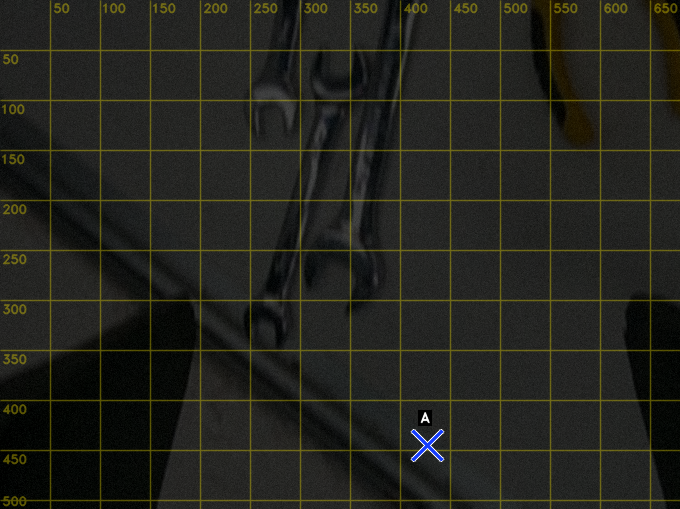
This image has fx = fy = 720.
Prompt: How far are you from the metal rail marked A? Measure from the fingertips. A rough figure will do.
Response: about 20 cm

